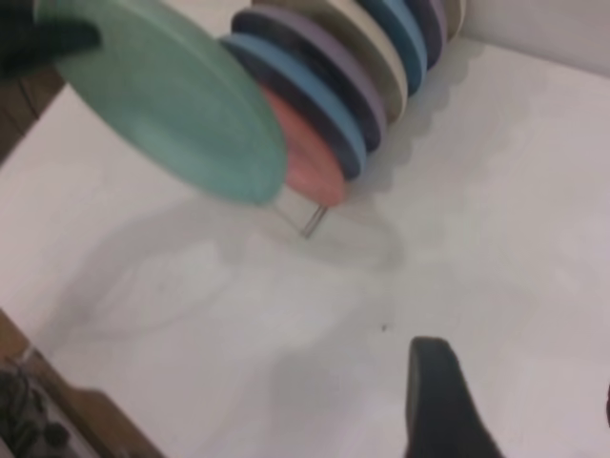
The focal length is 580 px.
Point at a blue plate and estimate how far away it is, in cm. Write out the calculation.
Location: (272, 67)
Opposite edges: (248, 35), (365, 162)
Size in the image = √((365 - 248)² + (162 - 35)²) = 173 px
Real size ≈ 15.4 cm
Distance from the camera = focal length × real size / size in the image = 580 × 15.4 / 173 = 51.6 cm
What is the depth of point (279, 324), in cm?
62.7
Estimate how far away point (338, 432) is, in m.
0.555
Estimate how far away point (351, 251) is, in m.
0.626
